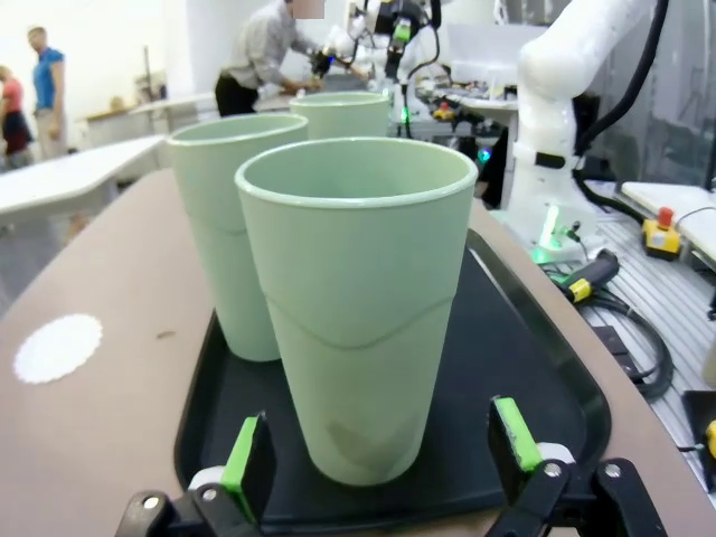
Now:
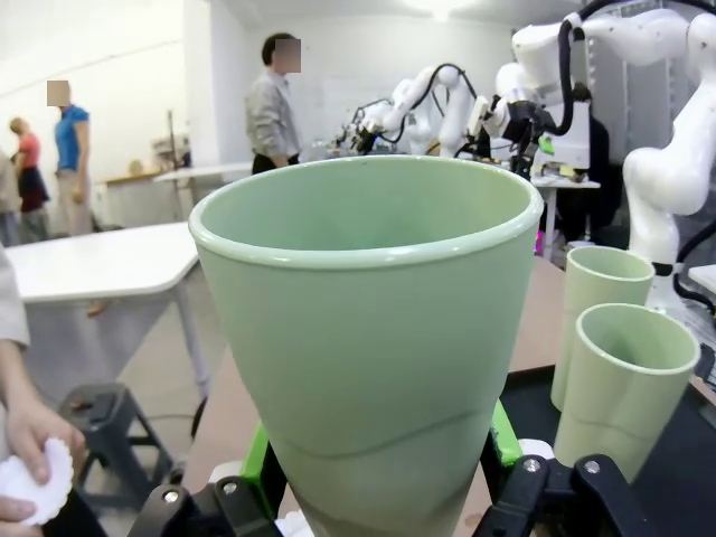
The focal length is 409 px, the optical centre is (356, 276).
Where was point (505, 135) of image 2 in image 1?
[377, 30]
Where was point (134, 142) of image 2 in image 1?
[116, 80]
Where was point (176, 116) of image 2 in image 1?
[152, 52]
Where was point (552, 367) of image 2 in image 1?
hidden
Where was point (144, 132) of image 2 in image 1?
[127, 71]
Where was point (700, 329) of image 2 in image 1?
[624, 244]
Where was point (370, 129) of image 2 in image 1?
[325, 52]
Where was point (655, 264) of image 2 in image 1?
[539, 154]
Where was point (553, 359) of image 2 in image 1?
hidden
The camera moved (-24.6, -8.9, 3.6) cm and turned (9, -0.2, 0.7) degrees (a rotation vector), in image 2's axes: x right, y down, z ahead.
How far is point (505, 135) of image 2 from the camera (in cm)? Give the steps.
In image 1: (377, 30)
Lens distortion: too large to triangulate
Depth ≈ 71.2 cm
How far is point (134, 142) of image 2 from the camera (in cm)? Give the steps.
In image 1: (116, 80)
Lens distortion: too large to triangulate
Depth ≈ 418.4 cm
